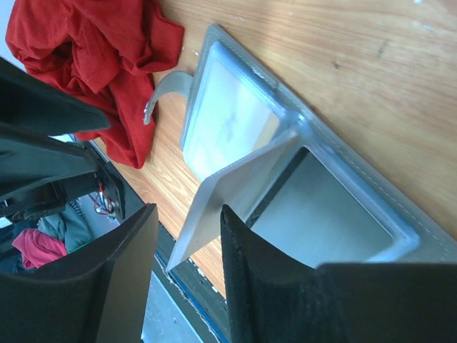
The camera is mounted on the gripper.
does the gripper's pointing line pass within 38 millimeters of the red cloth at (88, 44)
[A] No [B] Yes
[A]
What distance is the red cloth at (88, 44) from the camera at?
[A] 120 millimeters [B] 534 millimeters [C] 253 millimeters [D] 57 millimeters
[C]
